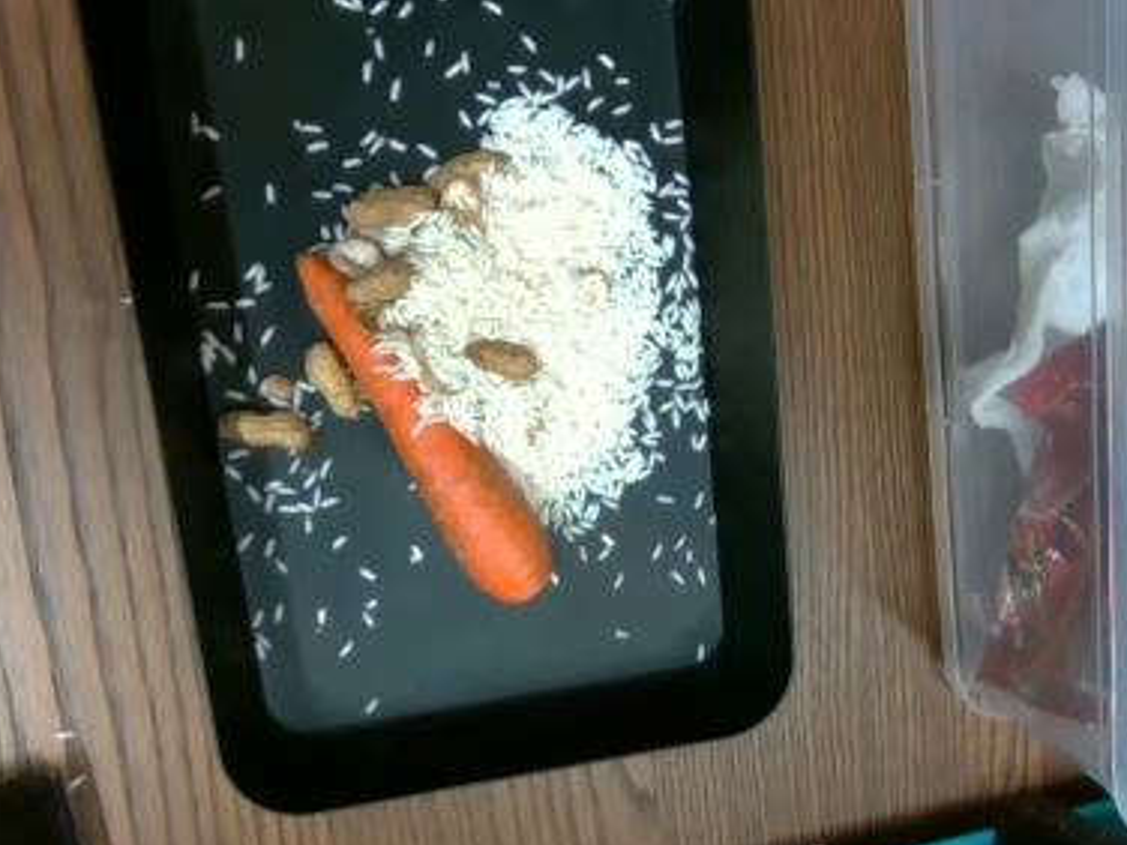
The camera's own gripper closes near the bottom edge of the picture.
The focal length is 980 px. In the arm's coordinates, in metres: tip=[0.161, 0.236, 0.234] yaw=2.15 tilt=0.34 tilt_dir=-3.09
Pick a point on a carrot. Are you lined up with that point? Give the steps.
Carrot: pixel (472, 492)
Where the gripper would land: (401, 477)
Error right in the picture ≈ 0.021 m
Error up in the picture ≈ -0.001 m
Picture right, in the arm's axes = (cos(yaw), sin(yaw)) = (cos(2.15), sin(2.15)) = (-0.547, 0.837)
Picture up, in the arm's axes = (-sin(yaw), cos(yaw)) = (-0.837, -0.547)
Move = error right · picture right + error up · picture up = 0.021 · (-0.547, 0.837) + (-0.001) · (-0.837, -0.547) = (-0.011, 0.018) m
Target = tip + move = (0.161, 0.236) + (-0.011, 0.018) = (0.150, 0.254) m
Distance to move = √((-0.011)² + 0.018²) = 0.021 m
Lined up (within 0.02 m)? 0.021 ≥ 0.02, so no
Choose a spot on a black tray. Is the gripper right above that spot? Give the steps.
Black tray: pixel (430, 687)
Where the gripper would land: (401, 477)
Error right in the picture ≈ 0.009 m
Error up in the picture ≈ -0.075 m
Picture right, in the arm's axes = (cos(yaw), sin(yaw)) = (cos(2.15), sin(2.15)) = (-0.547, 0.837)
Picture up, in the arm's axes = (-sin(yaw), cos(yaw)) = (-0.837, -0.547)
Move = error right · picture right + error up · picture up = 0.009 · (-0.547, 0.837) + (-0.075) · (-0.837, -0.547) = (0.058, 0.049) m
Target = tip + move = (0.161, 0.236) + (0.058, 0.049) = (0.219, 0.285) m
Distance to move = √(0.058² + 0.049²) = 0.076 m
Lined up (within 0.02 m)? 0.076 ≥ 0.02, so no
